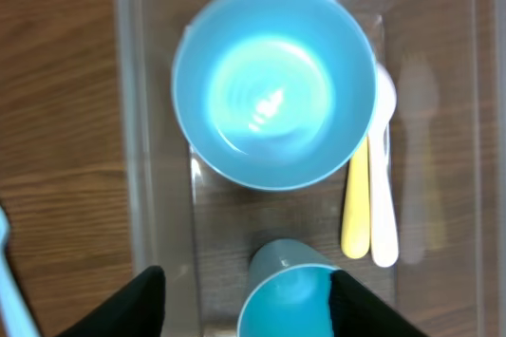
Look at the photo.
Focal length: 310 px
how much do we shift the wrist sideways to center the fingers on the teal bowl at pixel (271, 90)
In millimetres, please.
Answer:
Right by 17 mm
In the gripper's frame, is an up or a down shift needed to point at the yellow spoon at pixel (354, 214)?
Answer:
Down
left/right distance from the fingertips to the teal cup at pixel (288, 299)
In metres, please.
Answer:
Right by 0.029 m
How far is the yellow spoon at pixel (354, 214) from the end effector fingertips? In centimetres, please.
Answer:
16.6 cm
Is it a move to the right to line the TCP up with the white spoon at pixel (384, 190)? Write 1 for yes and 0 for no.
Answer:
1
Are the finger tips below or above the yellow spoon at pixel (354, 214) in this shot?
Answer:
Below
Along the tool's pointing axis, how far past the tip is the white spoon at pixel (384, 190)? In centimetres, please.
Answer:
13.8 cm
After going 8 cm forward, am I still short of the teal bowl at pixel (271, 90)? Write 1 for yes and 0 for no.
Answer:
1
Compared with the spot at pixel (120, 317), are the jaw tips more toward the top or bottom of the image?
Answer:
Top
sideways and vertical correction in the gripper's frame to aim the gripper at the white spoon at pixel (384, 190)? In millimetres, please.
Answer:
Right by 105 mm, down by 46 mm
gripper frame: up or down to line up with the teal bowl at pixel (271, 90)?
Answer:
Up
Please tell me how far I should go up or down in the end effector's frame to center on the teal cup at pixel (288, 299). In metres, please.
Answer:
Down by 0.115 m
